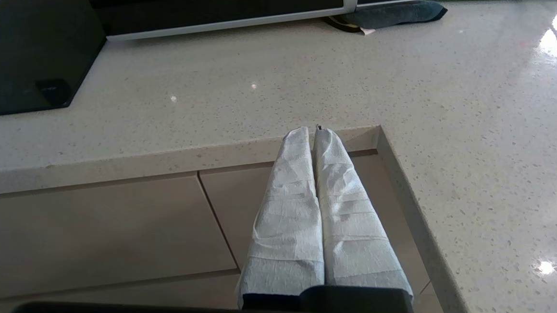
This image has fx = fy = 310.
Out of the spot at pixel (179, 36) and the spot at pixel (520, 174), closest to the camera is the spot at pixel (520, 174).
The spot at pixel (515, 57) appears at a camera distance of 41.3 cm.
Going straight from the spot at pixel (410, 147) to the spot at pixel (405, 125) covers 3.3 cm.
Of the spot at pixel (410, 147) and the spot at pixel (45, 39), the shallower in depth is the spot at pixel (410, 147).
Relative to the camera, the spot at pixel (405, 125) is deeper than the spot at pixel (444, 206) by 6.9 cm.
